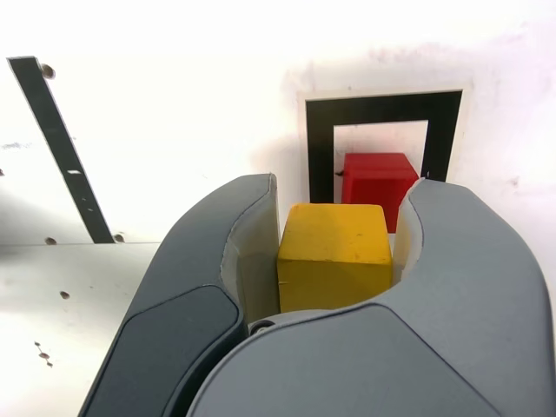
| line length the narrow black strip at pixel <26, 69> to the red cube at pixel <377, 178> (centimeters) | 23.6 |
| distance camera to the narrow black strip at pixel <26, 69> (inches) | 8.7 |
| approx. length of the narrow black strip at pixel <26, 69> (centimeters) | 14.8 |
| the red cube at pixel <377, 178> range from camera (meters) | 0.198 |
